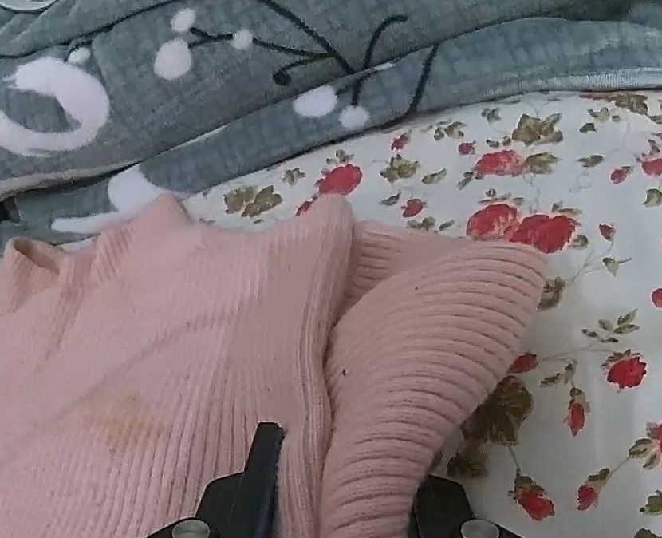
Comparing the spot at 276,202 with the spot at 412,411, the nearer to the camera is the spot at 412,411.
The depth at the spot at 484,40 is 21 cm.
The vector from the spot at 359,523 to the spot at 412,411 has a length of 3 cm.
In camera coordinates, the spot at 354,495 has a depth of 9 cm.
Seen from the camera, of the spot at 388,195 and the spot at 359,523 the further one is the spot at 388,195.
From where the picture was taken, the spot at 503,236 is about 16 cm away.
The Euclidean distance from the spot at 503,236 to the spot at 354,495 measures 11 cm.
